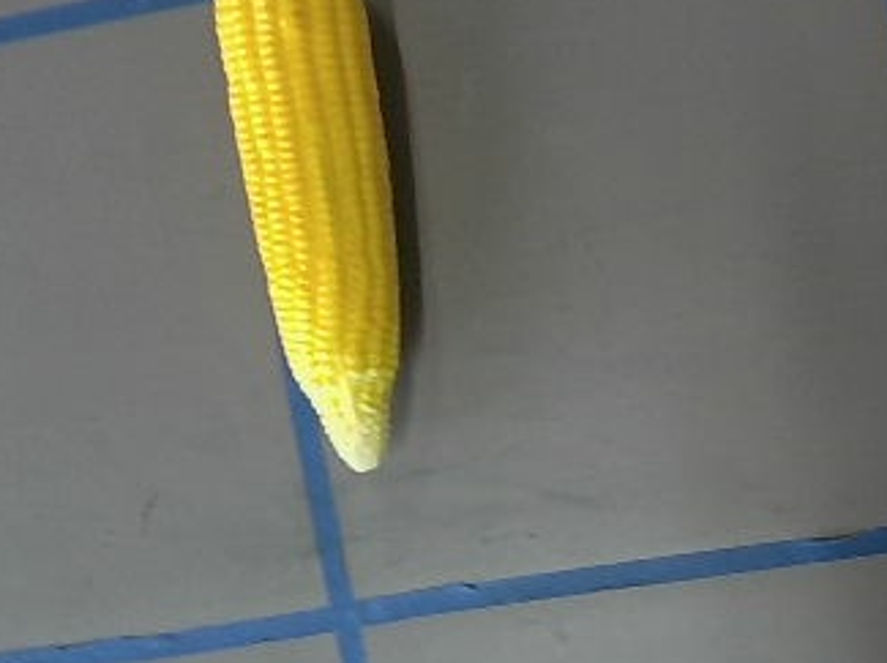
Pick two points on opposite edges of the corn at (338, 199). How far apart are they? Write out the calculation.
True size ≈ 4.8 cm
Edges: (251, 214), (388, 191)
Apparent size = sqrt((388 - 251)^2 + (214 - 191)^2) = 139 px
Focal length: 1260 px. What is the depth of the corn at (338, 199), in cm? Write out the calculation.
Depth = focal length * true size / apparent size = 1260 * 4.8 / 139 = 43.5 cm
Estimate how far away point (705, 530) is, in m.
0.469
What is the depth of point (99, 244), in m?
0.481
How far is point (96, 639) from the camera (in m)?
0.498
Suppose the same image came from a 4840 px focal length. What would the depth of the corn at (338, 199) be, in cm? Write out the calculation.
Depth = focal length * true size / apparent size = 4840 * 4.8 / 139 = 167.1 cm
